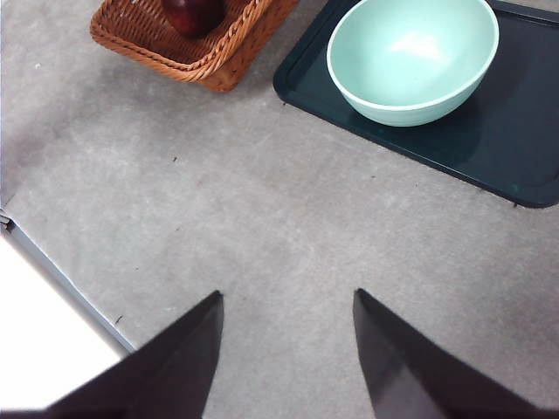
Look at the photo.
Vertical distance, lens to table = 29.2 cm
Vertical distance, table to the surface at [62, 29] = 0.0 cm
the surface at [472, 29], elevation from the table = 3.9 cm
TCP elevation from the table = 17.3 cm
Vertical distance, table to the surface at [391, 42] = 1.7 cm
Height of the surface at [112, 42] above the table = 6.1 cm
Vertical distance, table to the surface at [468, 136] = 0.0 cm
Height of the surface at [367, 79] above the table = 1.7 cm
